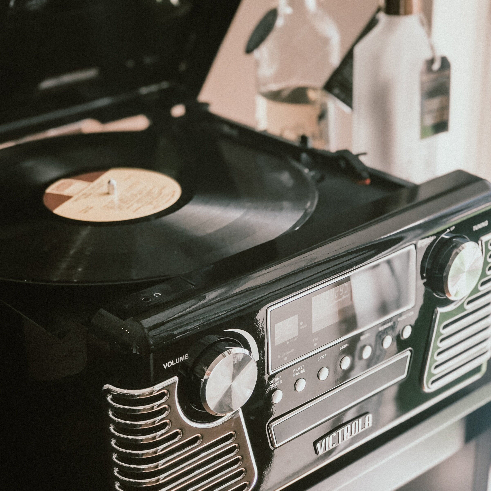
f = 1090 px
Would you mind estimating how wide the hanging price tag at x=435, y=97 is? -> About 2.4cm
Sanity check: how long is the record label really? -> About 11.3cm
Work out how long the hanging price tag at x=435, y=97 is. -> About 7.0cm
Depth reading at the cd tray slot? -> About 75.3cm
